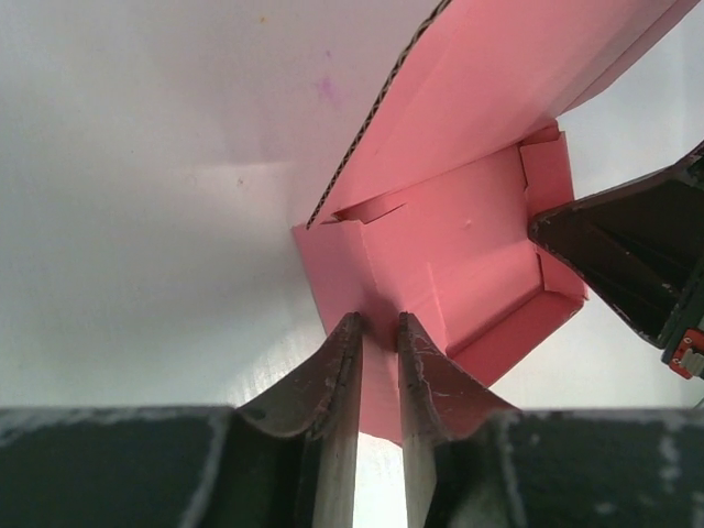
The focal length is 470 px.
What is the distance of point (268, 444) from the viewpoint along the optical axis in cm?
4.3

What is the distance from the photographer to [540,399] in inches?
9.56

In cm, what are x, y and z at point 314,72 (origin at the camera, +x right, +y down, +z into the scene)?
(-1.2, -6.2, 15.5)

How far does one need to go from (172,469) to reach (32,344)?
0.350ft

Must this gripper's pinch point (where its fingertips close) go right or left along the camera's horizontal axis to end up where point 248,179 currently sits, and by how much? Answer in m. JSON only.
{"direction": "left", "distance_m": 0.040}

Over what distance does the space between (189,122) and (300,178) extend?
0.037 meters

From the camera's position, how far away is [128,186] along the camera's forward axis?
0.126 metres

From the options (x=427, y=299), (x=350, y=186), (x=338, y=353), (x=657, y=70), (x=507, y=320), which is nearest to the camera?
(x=338, y=353)

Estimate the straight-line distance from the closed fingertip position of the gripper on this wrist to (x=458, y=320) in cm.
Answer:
6.0

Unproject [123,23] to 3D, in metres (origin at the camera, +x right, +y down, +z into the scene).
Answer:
(-0.058, -0.061, 0.123)

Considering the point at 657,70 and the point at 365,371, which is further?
the point at 657,70

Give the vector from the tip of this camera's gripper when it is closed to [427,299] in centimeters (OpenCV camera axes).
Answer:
(1.6, -0.7, 0.5)

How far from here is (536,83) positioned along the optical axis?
0.443 ft

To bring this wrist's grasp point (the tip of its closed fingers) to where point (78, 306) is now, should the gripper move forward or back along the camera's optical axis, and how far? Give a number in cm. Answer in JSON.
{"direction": "back", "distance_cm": 2.7}

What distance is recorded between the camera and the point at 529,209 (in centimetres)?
21.9

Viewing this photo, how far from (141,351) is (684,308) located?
166mm

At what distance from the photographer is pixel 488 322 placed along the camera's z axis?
210 mm

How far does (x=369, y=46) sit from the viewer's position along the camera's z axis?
166 millimetres

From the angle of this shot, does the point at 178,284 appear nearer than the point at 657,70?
Yes

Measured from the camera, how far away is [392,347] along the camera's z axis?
5.76 inches

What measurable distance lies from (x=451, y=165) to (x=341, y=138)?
4.4 centimetres

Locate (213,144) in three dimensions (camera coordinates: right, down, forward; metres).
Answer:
(-0.039, -0.034, 0.138)

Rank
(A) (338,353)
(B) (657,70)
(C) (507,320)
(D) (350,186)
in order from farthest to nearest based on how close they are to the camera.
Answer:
1. (B) (657,70)
2. (C) (507,320)
3. (D) (350,186)
4. (A) (338,353)

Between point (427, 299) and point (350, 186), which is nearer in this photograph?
point (350, 186)

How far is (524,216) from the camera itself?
0.219 m

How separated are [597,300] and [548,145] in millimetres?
121

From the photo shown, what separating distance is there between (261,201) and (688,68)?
0.349 meters
